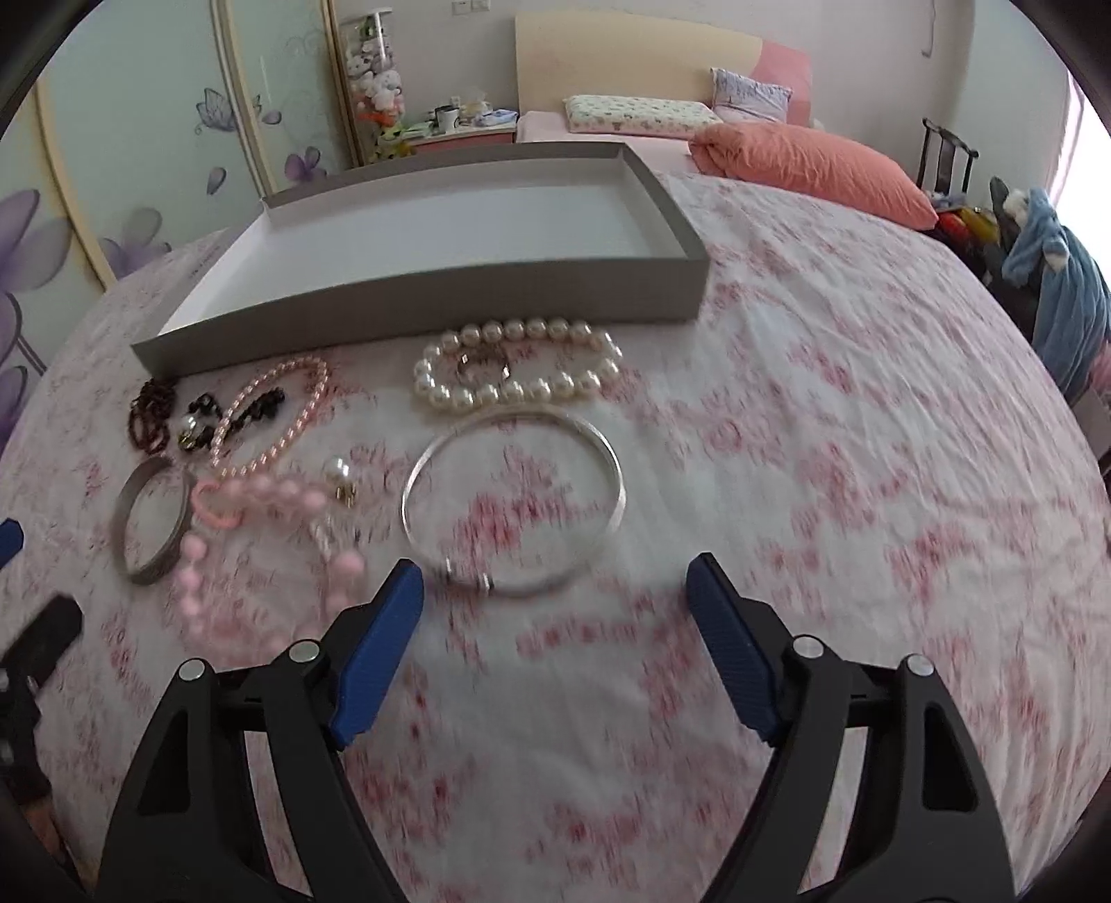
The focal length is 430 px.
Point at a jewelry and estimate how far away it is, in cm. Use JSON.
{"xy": [445, 569], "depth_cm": 12.2}
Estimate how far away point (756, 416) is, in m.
0.153
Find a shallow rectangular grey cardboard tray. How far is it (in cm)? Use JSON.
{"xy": [599, 290], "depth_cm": 16.7}
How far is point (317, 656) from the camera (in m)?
0.067
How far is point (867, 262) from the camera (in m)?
0.239
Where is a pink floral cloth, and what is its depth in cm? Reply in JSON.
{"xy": [850, 428], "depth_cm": 14.8}
